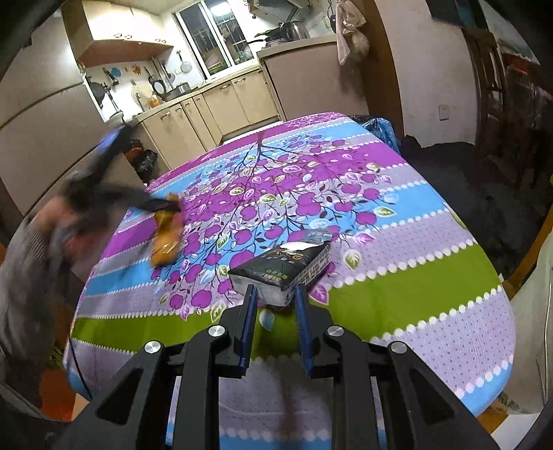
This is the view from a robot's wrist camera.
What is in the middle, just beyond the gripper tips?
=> A small black pack
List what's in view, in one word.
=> Tablecloth
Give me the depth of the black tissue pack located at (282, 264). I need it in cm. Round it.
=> 14 centimeters
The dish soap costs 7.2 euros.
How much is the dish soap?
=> 7.2 euros
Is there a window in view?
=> Yes, at the back
